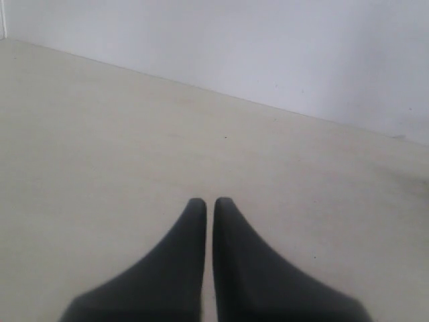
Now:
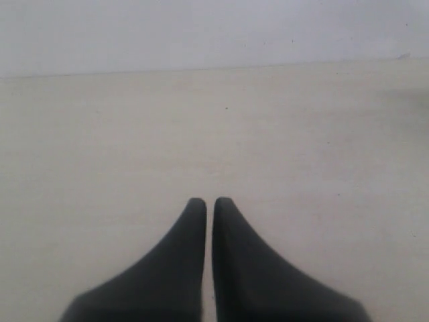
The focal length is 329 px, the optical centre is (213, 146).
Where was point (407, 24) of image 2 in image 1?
[410, 110]
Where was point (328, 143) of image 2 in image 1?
[314, 201]
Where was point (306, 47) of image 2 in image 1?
[314, 101]
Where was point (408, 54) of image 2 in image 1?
[403, 137]
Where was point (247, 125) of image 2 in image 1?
[241, 160]
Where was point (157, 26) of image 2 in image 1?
[182, 37]
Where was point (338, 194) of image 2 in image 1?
[314, 257]
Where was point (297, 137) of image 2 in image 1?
[286, 187]
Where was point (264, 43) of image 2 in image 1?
[277, 86]
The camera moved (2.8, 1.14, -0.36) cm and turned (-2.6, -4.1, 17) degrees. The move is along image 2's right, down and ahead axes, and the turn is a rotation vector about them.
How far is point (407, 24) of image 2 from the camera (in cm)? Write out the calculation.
Same point in image 1: (410, 110)
Lens distortion: small
Without the rotation = (410, 110) rotated by (2.6, 4.1, -17) degrees = (423, 30)
Parallax in x = 423 - 407 = 16 px
Pixels from centre = 423 - 213 = 210 px
Depth = (focal length * move right - pixels from centre * move ahead) / parallax = (329 * 2.8 - 210 * (-0.36)) / 16 = (921.2 - (-75.6)) / 16 = 996.8 / 16 = 62.3 cm
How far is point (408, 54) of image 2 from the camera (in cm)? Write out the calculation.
Same point in image 1: (403, 137)
Lens distortion: small
Without the rotation = (403, 137) rotated by (2.6, 4.1, -17) degrees = (423, 60)
Parallax in x = 423 - 408 = 15 px
Pixels from centre = 423 - 213 = 210 px
Depth = (focal length * move right - pixels from centre * move ahead) / parallax = (329 * 2.8 - 210 * (-0.36)) / 15 = (921.2 - (-75.6)) / 15 = 996.8 / 15 = 66.5 cm
